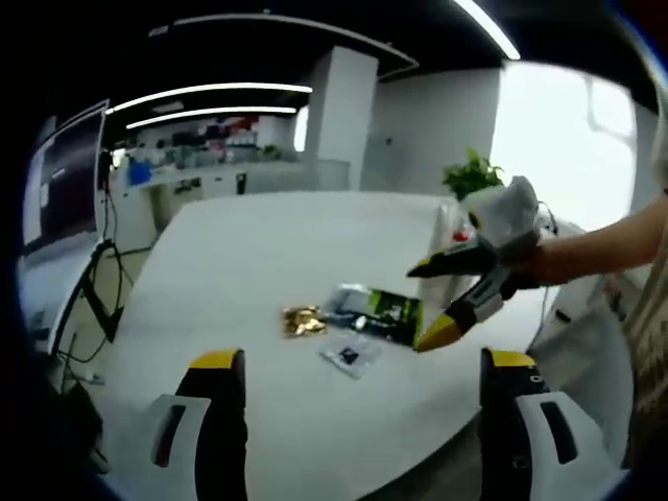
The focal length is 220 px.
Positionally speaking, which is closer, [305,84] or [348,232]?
[348,232]

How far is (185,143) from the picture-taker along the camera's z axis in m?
3.273

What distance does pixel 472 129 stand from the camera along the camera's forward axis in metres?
2.030

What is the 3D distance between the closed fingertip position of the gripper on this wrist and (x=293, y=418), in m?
0.145

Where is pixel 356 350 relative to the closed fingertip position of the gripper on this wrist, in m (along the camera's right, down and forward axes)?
(0.004, 0.075, 0.156)

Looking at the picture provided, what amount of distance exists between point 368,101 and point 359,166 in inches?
37.76

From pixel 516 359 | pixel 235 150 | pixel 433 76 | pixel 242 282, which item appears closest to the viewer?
pixel 516 359

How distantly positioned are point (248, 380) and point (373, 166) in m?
3.643

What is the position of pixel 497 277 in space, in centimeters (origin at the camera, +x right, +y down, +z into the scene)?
(14.3, 2.0, 19.1)

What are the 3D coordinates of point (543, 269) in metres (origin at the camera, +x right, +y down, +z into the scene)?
(0.207, 0.014, 0.179)

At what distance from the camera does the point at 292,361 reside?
25.0 centimetres

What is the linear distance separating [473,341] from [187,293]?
505 mm

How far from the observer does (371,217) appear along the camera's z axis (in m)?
0.848

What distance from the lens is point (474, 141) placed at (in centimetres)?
205.8

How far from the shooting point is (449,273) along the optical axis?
285 mm

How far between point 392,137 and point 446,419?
3.460m

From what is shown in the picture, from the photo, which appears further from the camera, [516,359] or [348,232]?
[348,232]

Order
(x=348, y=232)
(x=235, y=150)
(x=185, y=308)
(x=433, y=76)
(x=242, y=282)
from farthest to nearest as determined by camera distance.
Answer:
1. (x=235, y=150)
2. (x=433, y=76)
3. (x=348, y=232)
4. (x=242, y=282)
5. (x=185, y=308)

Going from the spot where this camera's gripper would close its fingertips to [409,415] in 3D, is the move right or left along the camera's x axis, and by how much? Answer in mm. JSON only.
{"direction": "right", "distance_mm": 63}

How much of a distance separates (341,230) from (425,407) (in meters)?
0.554

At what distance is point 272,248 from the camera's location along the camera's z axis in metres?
0.513

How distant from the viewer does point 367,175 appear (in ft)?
11.747

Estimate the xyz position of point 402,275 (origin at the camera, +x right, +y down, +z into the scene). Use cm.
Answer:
(10.3, 4.0, 47.9)

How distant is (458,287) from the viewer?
35.1 centimetres

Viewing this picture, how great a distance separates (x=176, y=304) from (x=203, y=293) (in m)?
0.057

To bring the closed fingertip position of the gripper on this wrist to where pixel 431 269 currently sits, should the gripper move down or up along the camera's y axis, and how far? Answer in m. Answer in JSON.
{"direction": "up", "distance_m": 0.033}
